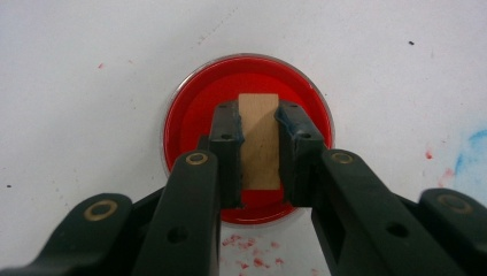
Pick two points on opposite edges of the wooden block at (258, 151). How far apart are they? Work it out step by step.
True size ≈ 3.8 cm
Endpoints: (258, 94), (259, 188)
Size in pixels = √((259 − 258)² + (188 − 94)²) = 94 px
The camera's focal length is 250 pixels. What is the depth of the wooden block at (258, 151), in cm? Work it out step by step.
Distance from the camera = focal length × true size ÷ size in pixels = 250 × 3.8 ÷ 94 = 10.1 cm
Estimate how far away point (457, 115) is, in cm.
12.8
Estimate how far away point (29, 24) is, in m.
0.132
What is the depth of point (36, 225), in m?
0.125
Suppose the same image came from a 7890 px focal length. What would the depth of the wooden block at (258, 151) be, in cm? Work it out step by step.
Distance from the camera = focal length × true size ÷ size in pixels = 7890 × 3.8 ÷ 94 = 319.0 cm
